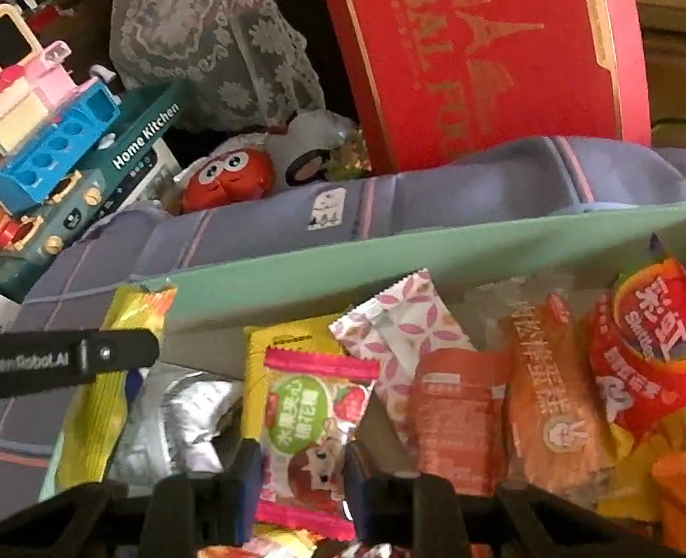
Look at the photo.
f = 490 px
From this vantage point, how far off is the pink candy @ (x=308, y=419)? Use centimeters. 14.1 centimeters.
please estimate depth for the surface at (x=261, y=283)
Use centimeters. 28.9 centimeters.
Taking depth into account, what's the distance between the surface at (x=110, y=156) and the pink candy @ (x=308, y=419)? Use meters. 0.778 meters.
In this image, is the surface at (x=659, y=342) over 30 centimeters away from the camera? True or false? False.
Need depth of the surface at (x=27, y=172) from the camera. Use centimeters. 69.1 centimeters.
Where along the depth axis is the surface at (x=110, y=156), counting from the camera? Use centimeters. 76.5 centimeters.
